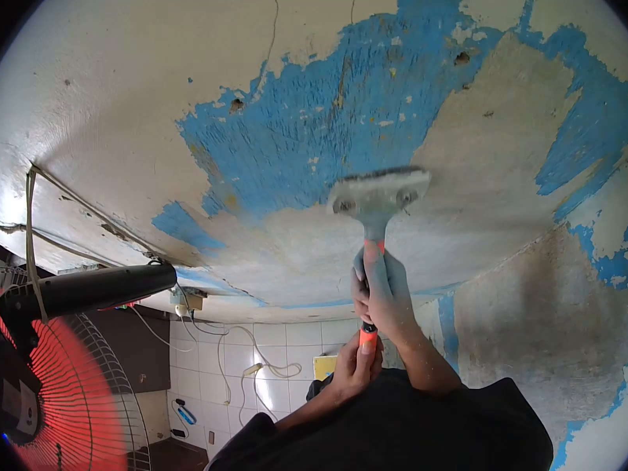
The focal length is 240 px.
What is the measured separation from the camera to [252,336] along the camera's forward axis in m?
1.960

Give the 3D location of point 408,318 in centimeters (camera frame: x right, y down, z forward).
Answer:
(10.6, 9.3, 24.6)

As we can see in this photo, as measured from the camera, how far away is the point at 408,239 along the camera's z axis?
38.0 cm

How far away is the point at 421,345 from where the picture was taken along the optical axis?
0.258 metres

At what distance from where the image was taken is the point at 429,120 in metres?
0.159

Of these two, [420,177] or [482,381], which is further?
[482,381]

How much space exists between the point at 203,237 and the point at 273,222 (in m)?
0.116

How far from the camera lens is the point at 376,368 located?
334mm

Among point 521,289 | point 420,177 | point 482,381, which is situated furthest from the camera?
point 482,381

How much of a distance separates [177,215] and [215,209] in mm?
57

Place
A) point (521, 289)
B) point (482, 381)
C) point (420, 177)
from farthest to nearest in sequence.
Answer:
point (482, 381) > point (521, 289) > point (420, 177)

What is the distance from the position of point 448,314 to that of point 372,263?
106.1 cm

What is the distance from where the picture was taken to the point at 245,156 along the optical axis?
192 millimetres

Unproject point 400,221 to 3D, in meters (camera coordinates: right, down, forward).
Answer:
(0.119, -0.020, 0.318)

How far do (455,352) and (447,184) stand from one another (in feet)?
3.414

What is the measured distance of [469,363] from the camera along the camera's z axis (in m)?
0.745

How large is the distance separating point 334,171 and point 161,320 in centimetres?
255.0

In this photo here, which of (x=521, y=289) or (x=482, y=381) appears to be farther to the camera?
(x=482, y=381)

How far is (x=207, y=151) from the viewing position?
0.180 metres

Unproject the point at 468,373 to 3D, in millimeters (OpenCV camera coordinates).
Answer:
(643, 574, 735)

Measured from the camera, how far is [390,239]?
14.69 inches

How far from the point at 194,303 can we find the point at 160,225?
443mm
